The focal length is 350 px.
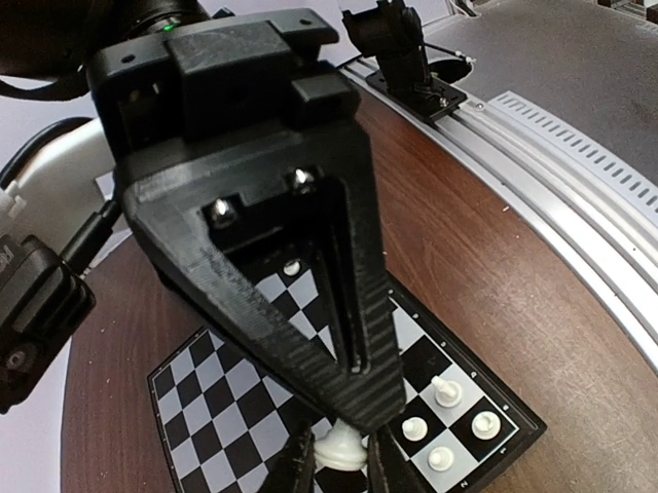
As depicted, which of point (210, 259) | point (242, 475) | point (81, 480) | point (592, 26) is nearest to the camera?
point (210, 259)

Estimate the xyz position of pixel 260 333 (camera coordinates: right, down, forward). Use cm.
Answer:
(-1.7, 1.7, 7.5)

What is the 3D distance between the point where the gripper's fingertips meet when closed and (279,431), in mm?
179

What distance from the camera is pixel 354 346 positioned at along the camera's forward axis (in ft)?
0.296

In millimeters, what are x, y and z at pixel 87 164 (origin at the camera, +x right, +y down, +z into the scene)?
(-73, -27, 80)

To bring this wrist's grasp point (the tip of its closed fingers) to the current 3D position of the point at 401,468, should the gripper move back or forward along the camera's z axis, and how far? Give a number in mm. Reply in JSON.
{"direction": "back", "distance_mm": 26}

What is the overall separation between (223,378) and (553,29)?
68.4 centimetres

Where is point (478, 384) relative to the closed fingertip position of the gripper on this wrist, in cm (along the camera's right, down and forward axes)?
(9.1, 3.1, 11.1)

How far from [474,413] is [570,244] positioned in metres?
0.157

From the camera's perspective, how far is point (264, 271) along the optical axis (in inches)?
4.47

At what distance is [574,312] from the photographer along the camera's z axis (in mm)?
212

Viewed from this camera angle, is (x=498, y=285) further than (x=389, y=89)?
No

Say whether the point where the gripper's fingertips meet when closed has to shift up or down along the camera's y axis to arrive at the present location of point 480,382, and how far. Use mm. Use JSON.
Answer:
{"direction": "down", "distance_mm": 30}

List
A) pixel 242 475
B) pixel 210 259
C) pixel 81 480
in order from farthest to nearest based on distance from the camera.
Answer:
pixel 81 480
pixel 242 475
pixel 210 259

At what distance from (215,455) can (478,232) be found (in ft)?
0.990

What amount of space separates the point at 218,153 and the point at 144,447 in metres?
0.383

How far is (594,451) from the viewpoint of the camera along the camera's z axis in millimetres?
155

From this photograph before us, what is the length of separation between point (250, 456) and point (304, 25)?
28.1cm

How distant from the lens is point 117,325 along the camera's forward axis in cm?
46.2

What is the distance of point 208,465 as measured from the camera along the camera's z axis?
24.9cm

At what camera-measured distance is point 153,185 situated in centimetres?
6.8

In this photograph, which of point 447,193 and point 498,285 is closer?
point 498,285

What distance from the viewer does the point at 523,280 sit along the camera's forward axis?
0.244 meters

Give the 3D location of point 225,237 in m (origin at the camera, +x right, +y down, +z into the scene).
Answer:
(-0.028, -0.005, 0.081)

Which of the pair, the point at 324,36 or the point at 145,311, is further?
the point at 145,311

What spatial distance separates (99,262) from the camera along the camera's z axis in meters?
0.635
